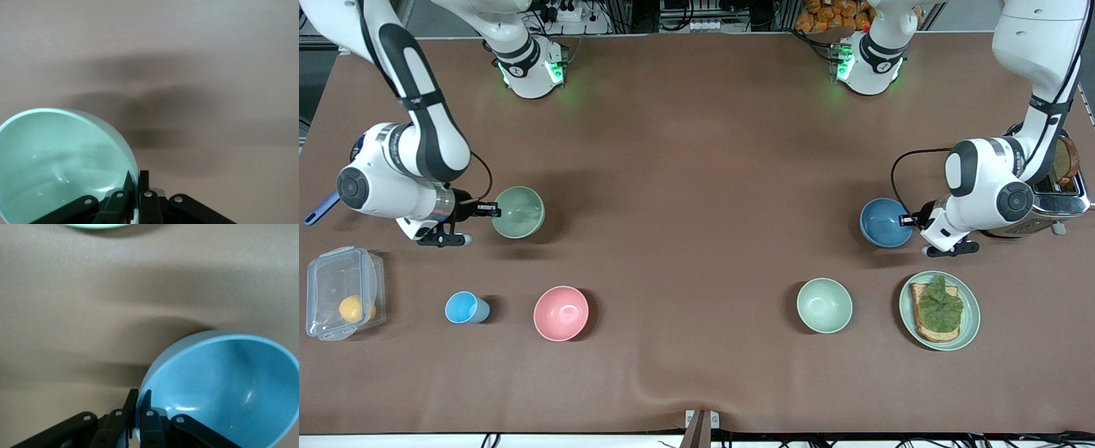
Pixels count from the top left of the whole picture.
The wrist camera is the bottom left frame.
Operator: The blue bowl at (224, 387) is how far from the camera, in centimetres?
Robot: 19.4 centimeters
Operator: Is it the case that the surface at (41, 396) lies farther from the camera than the surface at (41, 247)? (Y/N)
Robot: Y
Operator: Estimate the true distance between the blue bowl at (224, 387) and the surface at (178, 430). Give it in centimetres.
Robot: 11.0 centimeters
Operator: farther from camera: the surface at (200, 432) than the surface at (56, 265)? (Y/N)
Robot: N
Operator: camera to the surface at (178, 430) distance pls
Give it in centimetres.
Robot: 10.4 centimeters
Operator: distance from camera to the surface at (67, 398), in centimetres?
Robot: 20.3 centimeters
Operator: Compute the depth of the surface at (269, 375) in camera coordinates. Give it in centimetres.
Robot: 16.5 centimeters
